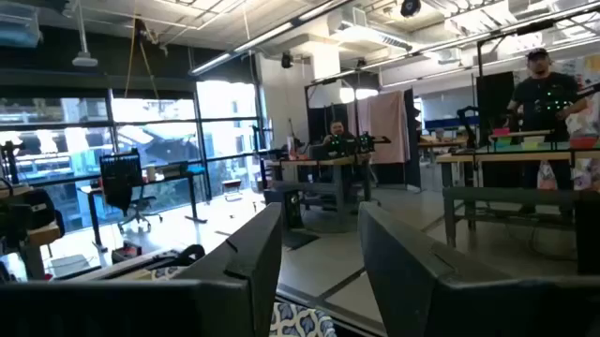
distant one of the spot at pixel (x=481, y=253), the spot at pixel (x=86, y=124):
spot at pixel (x=86, y=124)
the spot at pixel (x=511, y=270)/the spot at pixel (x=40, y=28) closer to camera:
spot at pixel (x=511, y=270)
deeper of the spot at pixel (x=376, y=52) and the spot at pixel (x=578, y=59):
spot at pixel (x=376, y=52)
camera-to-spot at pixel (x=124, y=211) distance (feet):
11
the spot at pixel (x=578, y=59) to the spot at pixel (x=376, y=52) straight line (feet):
9
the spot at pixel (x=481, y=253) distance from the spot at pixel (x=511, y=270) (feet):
1
